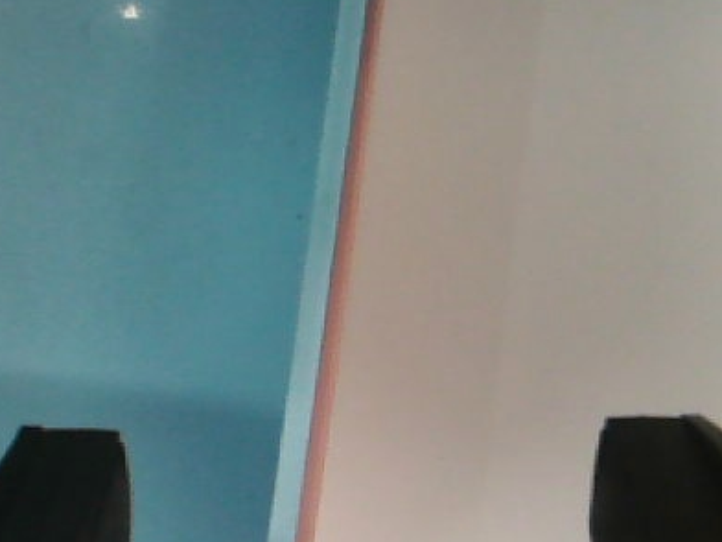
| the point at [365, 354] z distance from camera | 27 centimeters |
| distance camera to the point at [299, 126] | 27 centimeters |
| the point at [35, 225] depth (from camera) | 27 centimeters |
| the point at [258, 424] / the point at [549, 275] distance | 9 centimeters |
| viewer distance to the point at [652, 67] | 27 centimeters |
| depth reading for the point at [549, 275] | 27 centimeters |
